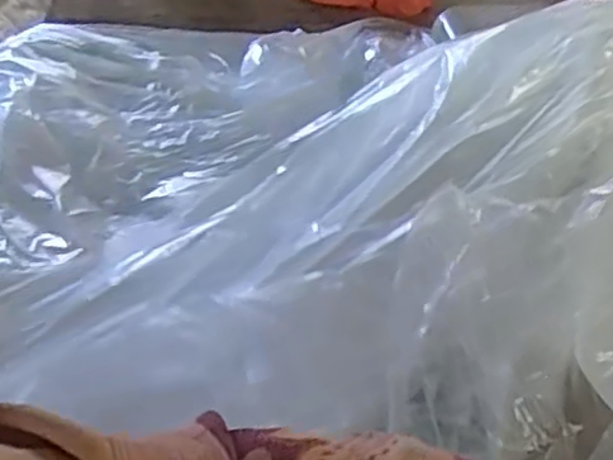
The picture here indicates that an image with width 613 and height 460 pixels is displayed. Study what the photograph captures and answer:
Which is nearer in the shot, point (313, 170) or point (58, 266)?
point (313, 170)

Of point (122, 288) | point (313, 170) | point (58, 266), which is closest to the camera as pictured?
point (313, 170)

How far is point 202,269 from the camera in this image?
0.71 m

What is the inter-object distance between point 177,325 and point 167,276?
0.502 ft

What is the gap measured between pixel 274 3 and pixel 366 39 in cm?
23.9

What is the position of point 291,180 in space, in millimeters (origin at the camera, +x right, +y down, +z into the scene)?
(-11, -45, 683)

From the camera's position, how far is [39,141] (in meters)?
1.03

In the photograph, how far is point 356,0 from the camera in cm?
133.6

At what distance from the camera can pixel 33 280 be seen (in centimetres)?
83.7

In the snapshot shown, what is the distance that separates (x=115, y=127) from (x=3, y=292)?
1.019 ft

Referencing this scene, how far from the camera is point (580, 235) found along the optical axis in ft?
1.56

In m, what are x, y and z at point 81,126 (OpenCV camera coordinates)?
(-0.289, -0.140, 1.057)

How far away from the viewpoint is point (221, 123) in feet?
3.42

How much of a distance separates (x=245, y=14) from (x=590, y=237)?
982mm

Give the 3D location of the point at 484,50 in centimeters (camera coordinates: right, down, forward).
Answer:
(13.4, -13.6, 55.7)

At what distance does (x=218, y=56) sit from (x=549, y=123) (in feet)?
2.40

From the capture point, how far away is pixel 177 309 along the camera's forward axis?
22.85 inches

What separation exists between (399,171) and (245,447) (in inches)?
11.52

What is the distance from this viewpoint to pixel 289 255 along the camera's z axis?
0.65 meters

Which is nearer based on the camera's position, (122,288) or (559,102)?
(559,102)

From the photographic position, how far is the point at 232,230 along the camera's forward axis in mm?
698

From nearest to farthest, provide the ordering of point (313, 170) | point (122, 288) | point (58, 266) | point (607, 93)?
point (607, 93)
point (313, 170)
point (122, 288)
point (58, 266)

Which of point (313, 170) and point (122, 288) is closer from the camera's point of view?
point (313, 170)
